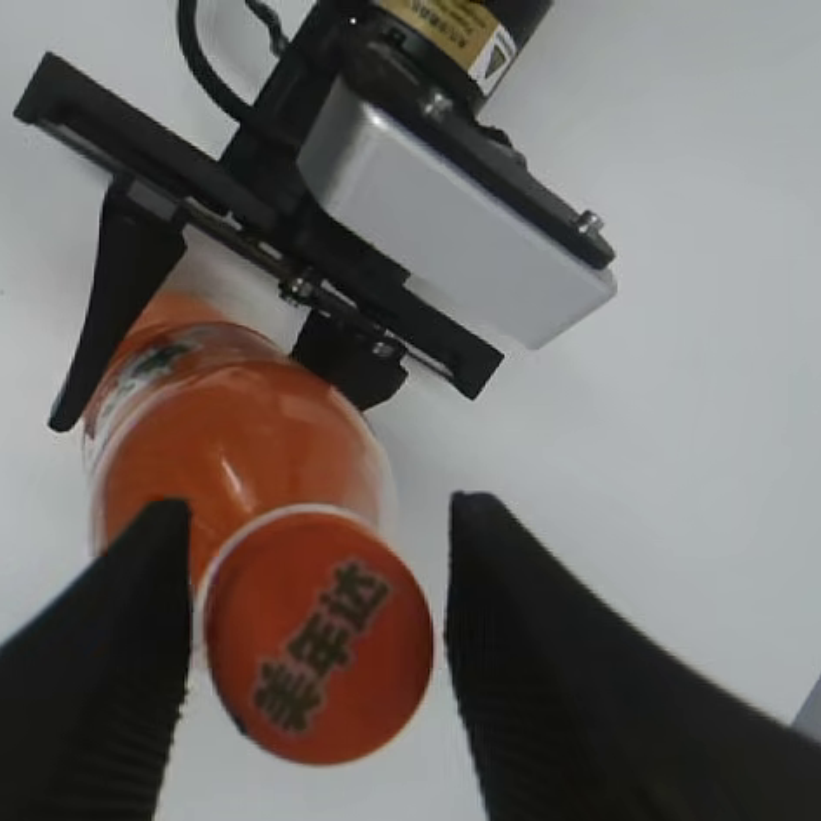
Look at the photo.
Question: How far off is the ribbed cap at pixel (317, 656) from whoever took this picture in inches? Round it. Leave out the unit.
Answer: 4

